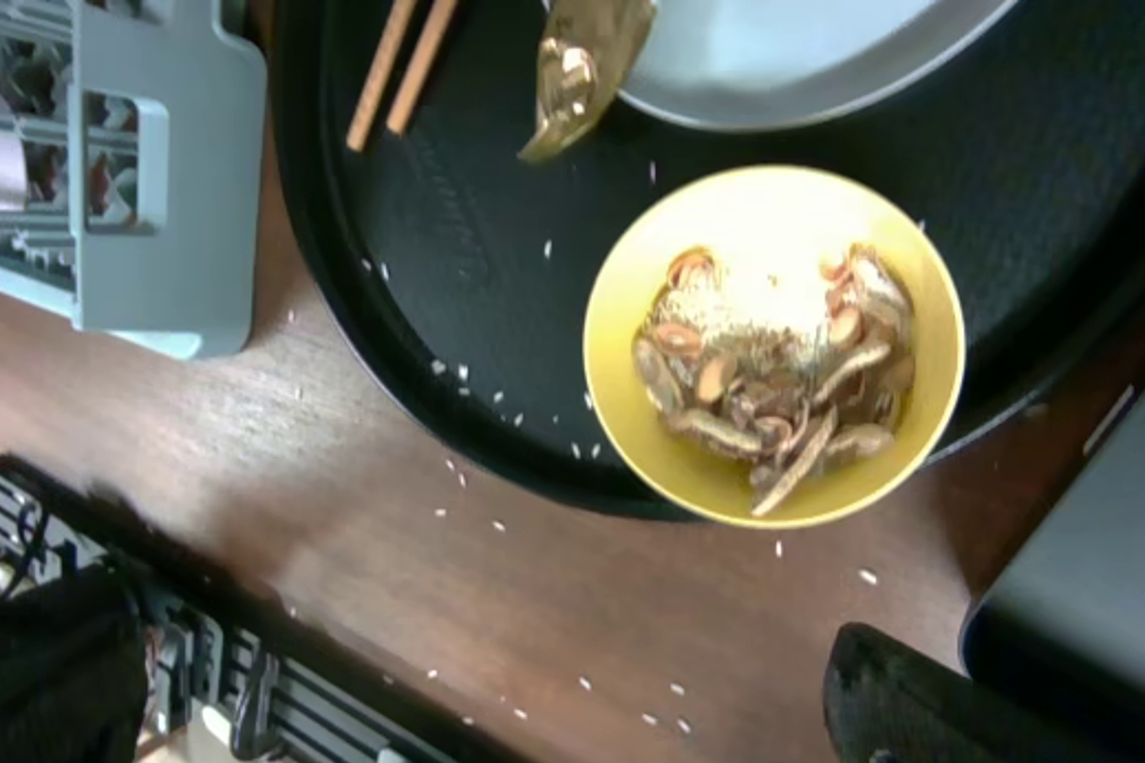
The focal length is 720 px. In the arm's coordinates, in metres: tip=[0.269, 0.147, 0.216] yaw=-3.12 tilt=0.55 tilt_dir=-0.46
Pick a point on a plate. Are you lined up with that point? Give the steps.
Plate: pixel (775, 65)
Spot straight below the gripper: (735, 408)
Error right in the image ~ 0.003 m
Error up in the image ~ 0.123 m
Image right, in the arm's axes = (cos(yaw), sin(yaw)) = (cos(-3.12), sin(-3.12)) = (-1.000, -0.022)
Image up, in the arm's axes = (-sin(yaw), cos(yaw)) = (0.022, -1.000)
Move = error right * image right + error up * image up = 0.003 * (-1.000, -0.022) + 0.123 * (0.022, -1.000) = (0.000, -0.123) m
Goal = tip + move = (0.269, 0.147) + (0.000, -0.123) = (0.269, 0.024) m
Length of the move = sqrt(0.000**2 + (-0.123)**2) = 0.123 m
Lined up (within 0.02 m)? 0.123 >= 0.02, so no
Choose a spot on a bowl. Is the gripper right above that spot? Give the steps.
Bowl: pixel (768, 212)
Spot straight below the gripper: (735, 408)
Error right in the image ~ 0.006 m
Error up in the image ~ 0.070 m
Image right, in the arm's axes = (cos(yaw), sin(yaw)) = (cos(-3.12), sin(-3.12)) = (-1.000, -0.022)
Image up, in the arm's axes = (-sin(yaw), cos(yaw)) = (0.022, -1.000)
Move = error right * image right + error up * image up = 0.006 * (-1.000, -0.022) + 0.070 * (0.022, -1.000) = (-0.004, -0.070) m
Goal = tip + move = (0.269, 0.147) + (-0.004, -0.070) = (0.265, 0.077) m
Length of the move = sqrt((-0.004)**2 + (-0.070)**2) = 0.070 m
Lined up (within 0.02 m)? 0.070 >= 0.02, so no
